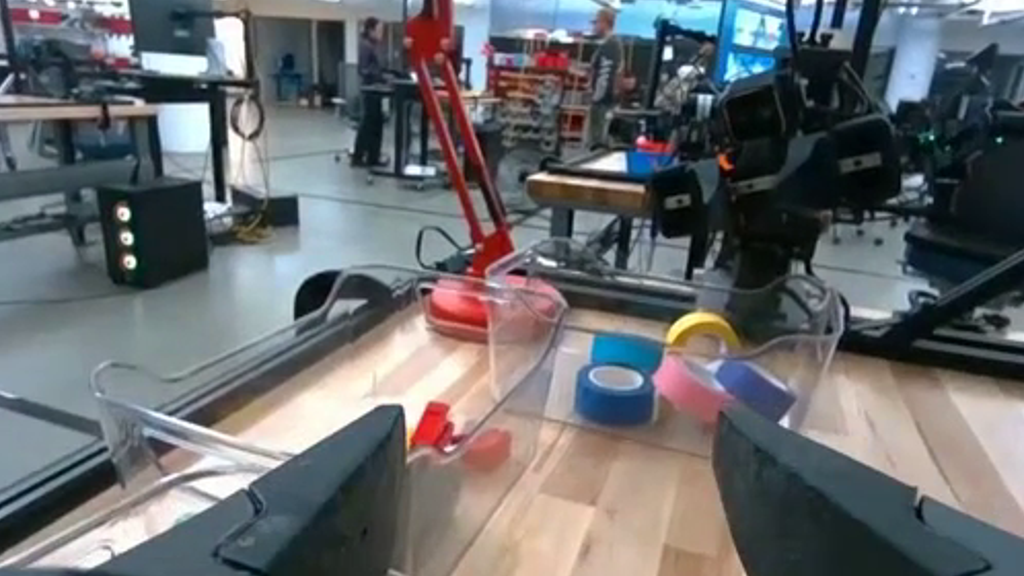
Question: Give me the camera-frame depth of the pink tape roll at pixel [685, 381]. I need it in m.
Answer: I'd estimate 0.503 metres.

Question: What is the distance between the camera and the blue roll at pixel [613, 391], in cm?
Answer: Roughly 49.1 centimetres.

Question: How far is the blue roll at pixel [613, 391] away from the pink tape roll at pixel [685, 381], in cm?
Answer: Roughly 5.8 centimetres in a straight line.

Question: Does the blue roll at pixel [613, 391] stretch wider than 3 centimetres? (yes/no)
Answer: yes

